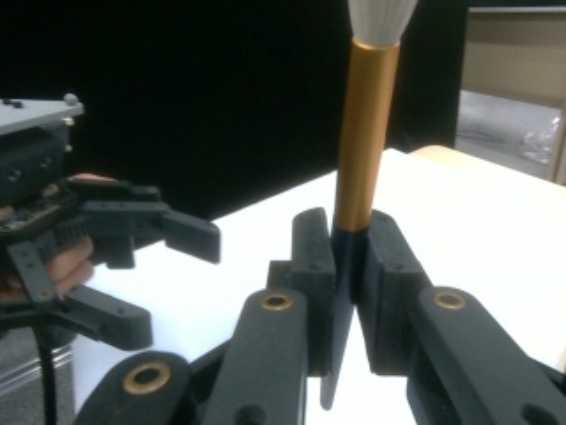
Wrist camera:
How long is the gold ferrule, measured along its longest visible side? -> ~38mm
